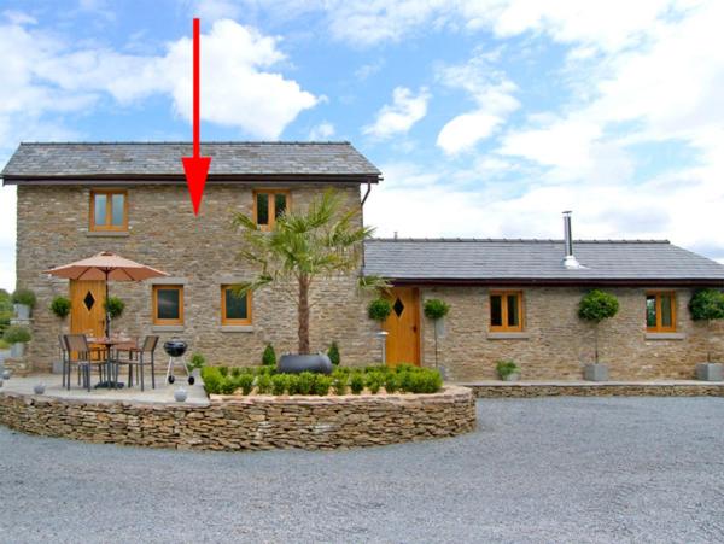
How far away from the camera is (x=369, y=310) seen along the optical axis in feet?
57.5

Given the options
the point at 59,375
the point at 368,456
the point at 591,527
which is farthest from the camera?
the point at 59,375

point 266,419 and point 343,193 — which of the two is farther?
point 343,193

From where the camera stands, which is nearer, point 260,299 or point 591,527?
point 591,527

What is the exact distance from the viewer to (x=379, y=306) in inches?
683

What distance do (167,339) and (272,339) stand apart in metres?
2.72

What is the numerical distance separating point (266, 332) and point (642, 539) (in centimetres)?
1241

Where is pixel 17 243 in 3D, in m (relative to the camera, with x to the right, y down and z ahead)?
(-8.95, -0.75, 17.05)

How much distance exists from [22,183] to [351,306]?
29.9ft

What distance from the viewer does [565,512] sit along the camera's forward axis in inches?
273

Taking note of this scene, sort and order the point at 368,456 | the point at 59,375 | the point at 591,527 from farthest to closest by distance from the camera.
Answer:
1. the point at 59,375
2. the point at 368,456
3. the point at 591,527

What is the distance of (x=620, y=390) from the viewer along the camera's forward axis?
673 inches

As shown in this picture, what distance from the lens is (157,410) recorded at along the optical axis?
1051 cm

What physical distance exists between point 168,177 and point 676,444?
43.1 ft

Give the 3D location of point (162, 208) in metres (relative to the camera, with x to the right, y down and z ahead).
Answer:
(-5.29, -1.69, 17.36)

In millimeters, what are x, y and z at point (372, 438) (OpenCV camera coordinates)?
(167, 2711, 10680)

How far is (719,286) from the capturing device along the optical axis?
19203mm

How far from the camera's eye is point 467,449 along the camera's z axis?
10.1 meters

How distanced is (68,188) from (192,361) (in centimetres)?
565

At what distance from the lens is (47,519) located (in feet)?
21.7

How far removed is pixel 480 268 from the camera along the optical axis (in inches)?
732

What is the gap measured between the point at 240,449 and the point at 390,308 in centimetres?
792

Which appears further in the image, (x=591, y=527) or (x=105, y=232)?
(x=105, y=232)
